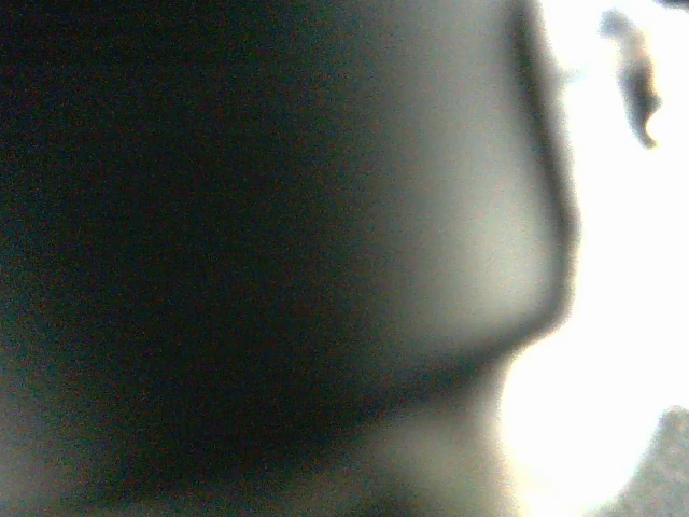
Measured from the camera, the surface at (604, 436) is 0.032 meters away.
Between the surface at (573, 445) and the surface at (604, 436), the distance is 0.003 meters.
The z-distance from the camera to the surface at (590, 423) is 0.032 meters.
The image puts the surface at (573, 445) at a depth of 0.031 meters.
